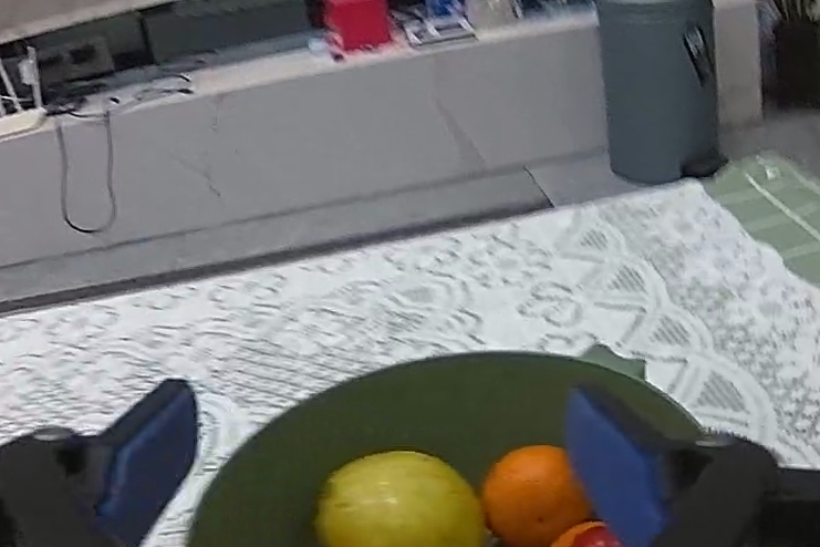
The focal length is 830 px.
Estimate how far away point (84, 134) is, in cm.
178.0
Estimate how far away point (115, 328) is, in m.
0.622
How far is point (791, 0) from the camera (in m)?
1.903
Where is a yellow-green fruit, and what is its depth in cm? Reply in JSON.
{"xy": [394, 515], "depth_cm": 31.3}
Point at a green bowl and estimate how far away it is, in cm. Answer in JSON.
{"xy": [467, 410], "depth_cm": 36.5}
